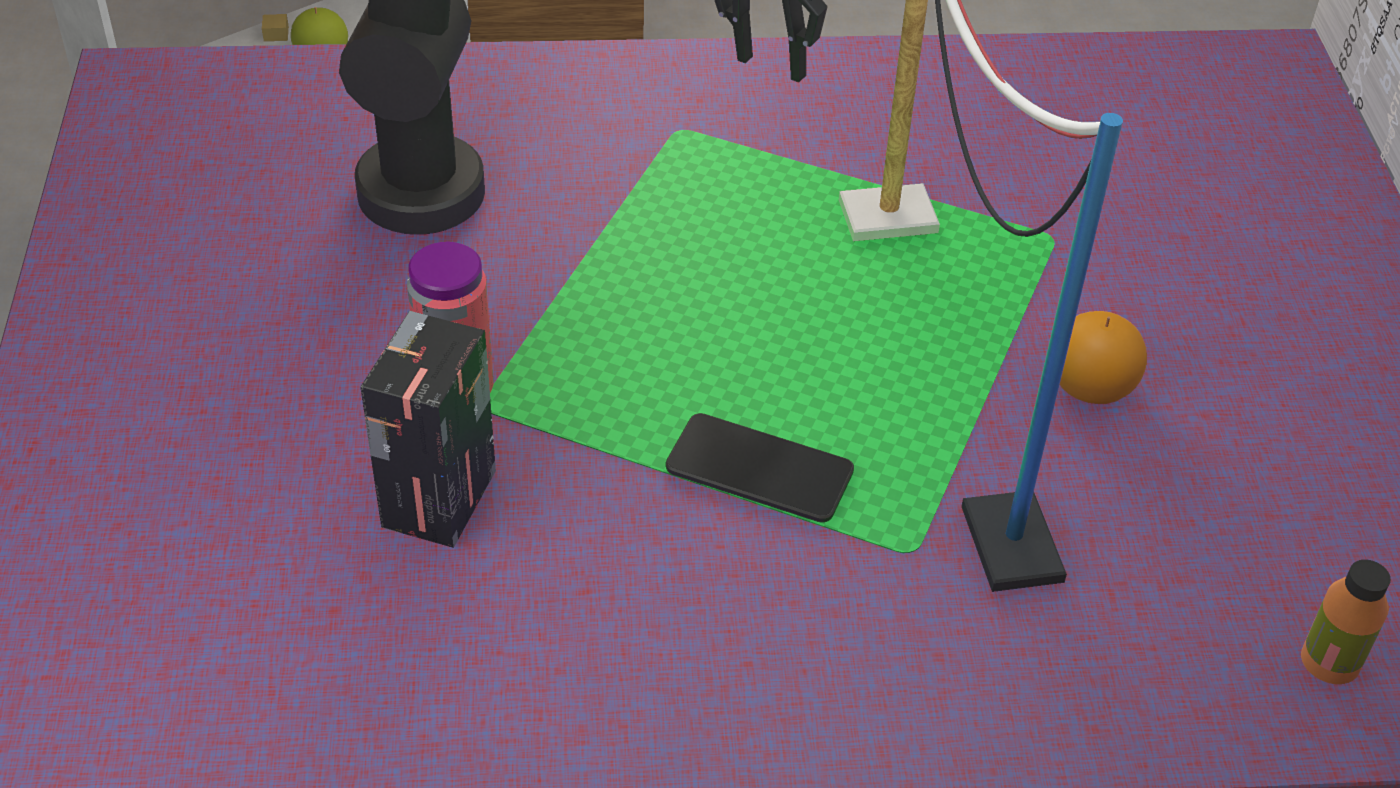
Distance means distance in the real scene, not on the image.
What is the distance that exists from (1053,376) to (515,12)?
1693mm

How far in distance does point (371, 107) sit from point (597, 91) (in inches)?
12.92

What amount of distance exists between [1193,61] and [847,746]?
98.0cm

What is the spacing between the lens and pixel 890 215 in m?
1.79

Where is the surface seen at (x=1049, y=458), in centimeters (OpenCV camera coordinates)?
(30.2, 5.6, 160.0)

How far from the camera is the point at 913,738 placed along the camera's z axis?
4.584 ft

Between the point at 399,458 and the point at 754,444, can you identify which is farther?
the point at 754,444

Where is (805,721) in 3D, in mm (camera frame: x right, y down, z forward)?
(80, 249, 1405)

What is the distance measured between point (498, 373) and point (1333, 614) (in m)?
0.73

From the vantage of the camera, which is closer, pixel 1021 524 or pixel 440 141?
pixel 1021 524

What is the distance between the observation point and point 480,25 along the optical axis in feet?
9.46

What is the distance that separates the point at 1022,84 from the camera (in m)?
1.97

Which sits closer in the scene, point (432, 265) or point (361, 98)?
point (432, 265)

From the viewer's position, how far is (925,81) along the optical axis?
1.97 m

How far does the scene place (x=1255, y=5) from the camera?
3342 millimetres

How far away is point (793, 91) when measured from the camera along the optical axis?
6.411 ft

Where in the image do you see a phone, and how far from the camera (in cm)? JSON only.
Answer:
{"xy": [760, 467], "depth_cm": 157.0}

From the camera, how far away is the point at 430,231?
1773 millimetres
